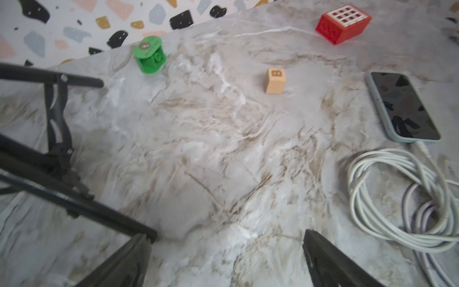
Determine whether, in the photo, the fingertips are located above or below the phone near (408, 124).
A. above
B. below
B. below
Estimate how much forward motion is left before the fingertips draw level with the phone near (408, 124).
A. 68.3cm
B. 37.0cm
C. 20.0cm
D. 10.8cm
C. 20.0cm
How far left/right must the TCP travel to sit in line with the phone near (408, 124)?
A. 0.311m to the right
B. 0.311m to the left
A. 0.311m to the right
